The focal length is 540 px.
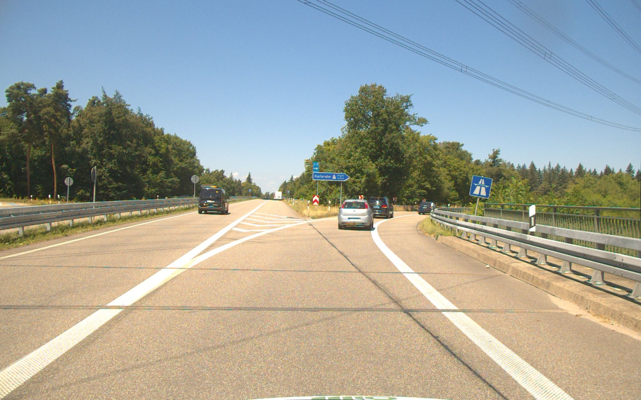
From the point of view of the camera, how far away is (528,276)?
1056 centimetres

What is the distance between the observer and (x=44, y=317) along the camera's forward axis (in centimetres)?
659

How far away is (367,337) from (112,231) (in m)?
16.1

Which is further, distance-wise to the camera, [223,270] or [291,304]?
[223,270]

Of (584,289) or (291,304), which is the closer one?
(291,304)

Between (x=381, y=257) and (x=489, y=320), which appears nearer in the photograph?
(x=489, y=320)

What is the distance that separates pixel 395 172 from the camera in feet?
248

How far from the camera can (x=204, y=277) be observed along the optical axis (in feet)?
32.9

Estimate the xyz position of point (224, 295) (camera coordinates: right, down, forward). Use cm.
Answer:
(-156, 145, 830)

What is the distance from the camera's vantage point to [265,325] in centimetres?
644

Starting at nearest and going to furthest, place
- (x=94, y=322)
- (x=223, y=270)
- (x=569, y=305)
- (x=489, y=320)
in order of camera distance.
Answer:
1. (x=94, y=322)
2. (x=489, y=320)
3. (x=569, y=305)
4. (x=223, y=270)

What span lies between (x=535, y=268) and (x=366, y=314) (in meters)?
5.18

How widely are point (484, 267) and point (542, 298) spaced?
395 centimetres

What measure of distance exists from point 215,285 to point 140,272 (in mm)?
2148

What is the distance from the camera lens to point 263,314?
275 inches

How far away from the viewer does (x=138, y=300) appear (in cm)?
776

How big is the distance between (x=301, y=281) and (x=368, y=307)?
2600 mm

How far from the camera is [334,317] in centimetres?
690

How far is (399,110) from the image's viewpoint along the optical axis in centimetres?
7478

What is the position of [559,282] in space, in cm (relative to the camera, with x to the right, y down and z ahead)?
(398, 139, 919)

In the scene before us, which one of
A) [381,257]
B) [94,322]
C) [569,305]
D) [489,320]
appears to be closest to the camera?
[94,322]

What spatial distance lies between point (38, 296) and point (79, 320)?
1.87m

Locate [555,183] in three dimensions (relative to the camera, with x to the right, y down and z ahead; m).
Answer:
(8.64, -0.47, 20.29)
